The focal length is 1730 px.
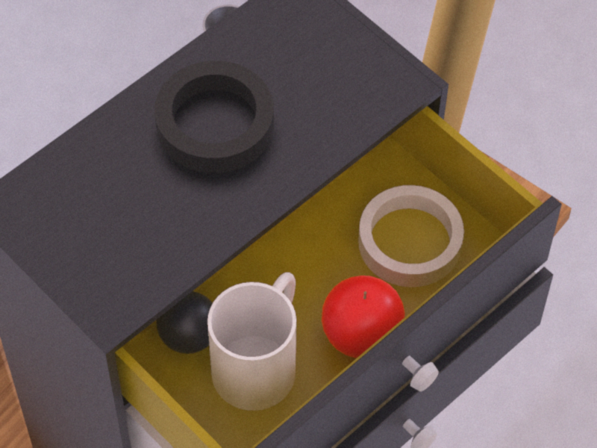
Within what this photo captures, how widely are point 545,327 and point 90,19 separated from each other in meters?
1.03

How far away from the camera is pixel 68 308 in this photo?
4.833 ft

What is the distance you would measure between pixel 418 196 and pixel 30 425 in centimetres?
53.5

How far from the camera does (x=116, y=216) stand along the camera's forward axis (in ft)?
5.00

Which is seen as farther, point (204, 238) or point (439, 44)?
point (439, 44)

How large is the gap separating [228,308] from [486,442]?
1.35 m

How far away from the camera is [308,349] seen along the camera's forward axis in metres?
1.58

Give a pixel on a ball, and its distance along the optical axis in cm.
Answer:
(186,324), 153.2 cm

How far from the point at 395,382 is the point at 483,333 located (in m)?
0.12

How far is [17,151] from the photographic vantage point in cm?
308.6

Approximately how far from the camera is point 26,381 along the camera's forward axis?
176.2 cm

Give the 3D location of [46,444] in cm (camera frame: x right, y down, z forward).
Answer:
(-27.3, 23.9, 188.1)

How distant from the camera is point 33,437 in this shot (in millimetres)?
1913

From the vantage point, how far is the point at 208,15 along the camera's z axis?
226.3 cm

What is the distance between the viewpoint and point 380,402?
1.55m

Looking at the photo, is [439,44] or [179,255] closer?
[179,255]

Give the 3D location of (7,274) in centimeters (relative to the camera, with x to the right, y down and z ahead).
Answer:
(-26.0, 4.5, 154.5)
